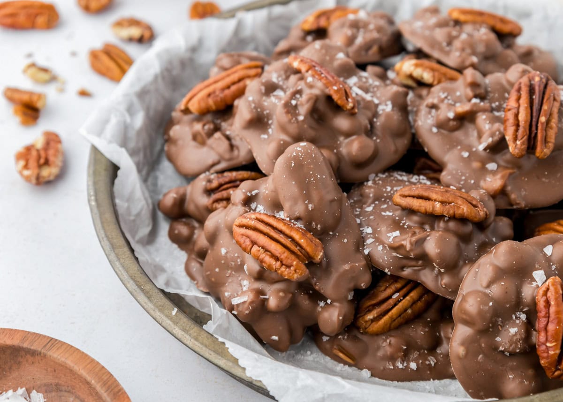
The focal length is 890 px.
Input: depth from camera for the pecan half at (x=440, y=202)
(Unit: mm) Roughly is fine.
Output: Approx. 298 millimetres.
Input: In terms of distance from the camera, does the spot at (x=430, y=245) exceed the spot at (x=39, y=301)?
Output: No.
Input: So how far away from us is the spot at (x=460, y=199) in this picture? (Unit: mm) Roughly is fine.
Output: Approx. 296 millimetres.
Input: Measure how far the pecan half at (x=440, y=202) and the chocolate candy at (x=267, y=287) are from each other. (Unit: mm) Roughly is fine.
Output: Approx. 65 millimetres.
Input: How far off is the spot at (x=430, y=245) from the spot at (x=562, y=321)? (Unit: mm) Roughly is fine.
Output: Approx. 47 millimetres.
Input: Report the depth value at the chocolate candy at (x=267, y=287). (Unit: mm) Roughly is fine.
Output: Approx. 301 millimetres.
